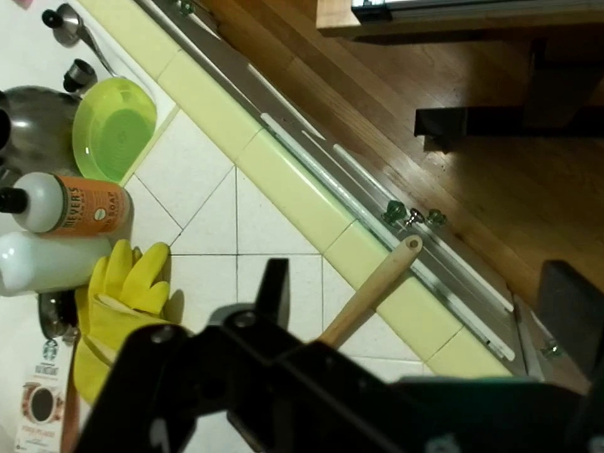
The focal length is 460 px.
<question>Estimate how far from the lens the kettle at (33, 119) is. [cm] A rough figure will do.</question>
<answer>Approximately 56 cm.</answer>
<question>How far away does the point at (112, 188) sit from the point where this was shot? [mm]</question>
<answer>Approximately 581 mm.</answer>
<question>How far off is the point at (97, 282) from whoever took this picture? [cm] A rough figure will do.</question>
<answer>Approximately 56 cm.</answer>
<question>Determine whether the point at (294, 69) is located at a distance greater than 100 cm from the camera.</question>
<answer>Yes.</answer>
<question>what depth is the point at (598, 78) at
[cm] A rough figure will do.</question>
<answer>Approximately 66 cm.</answer>
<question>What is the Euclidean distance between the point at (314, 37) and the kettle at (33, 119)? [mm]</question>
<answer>Approximately 1087 mm.</answer>
